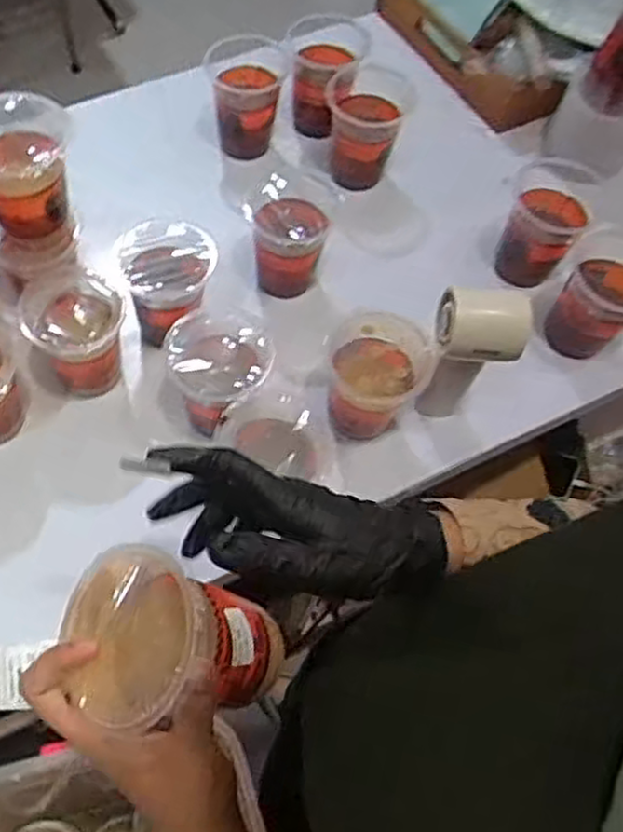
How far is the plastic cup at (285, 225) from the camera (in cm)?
71.6
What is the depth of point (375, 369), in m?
0.599
